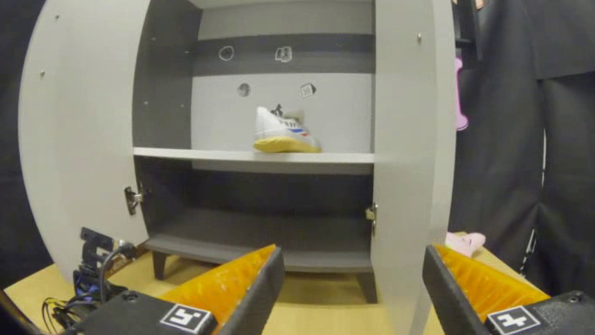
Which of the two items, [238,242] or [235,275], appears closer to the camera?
[235,275]

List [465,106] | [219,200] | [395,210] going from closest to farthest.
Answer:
[395,210]
[219,200]
[465,106]

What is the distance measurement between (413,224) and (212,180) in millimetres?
594

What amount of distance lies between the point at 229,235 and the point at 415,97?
46.1 cm

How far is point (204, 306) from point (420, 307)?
0.182 m

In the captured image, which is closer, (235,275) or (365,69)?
(235,275)

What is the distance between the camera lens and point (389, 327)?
377mm

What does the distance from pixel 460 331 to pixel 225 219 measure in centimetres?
59.4

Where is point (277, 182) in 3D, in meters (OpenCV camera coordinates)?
(-0.049, 0.043, 0.685)

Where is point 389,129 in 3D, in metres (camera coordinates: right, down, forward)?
(0.105, -0.048, 0.302)

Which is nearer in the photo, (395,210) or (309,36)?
(395,210)

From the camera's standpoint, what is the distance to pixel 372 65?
0.636m

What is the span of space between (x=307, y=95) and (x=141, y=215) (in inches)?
19.82

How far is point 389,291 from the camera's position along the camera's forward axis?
288 mm

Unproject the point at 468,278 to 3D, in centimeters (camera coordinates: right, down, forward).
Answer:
(7.4, 6.0, 9.9)

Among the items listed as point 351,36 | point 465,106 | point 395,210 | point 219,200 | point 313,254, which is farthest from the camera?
point 465,106

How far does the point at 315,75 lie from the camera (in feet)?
2.189

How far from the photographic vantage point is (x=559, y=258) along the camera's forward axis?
2.140 feet

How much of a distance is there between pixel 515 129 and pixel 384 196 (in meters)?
0.872

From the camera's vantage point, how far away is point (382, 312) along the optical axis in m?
0.423

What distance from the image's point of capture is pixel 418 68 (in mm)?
191

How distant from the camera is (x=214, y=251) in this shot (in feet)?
1.529

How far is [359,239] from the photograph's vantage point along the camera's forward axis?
1.665 feet
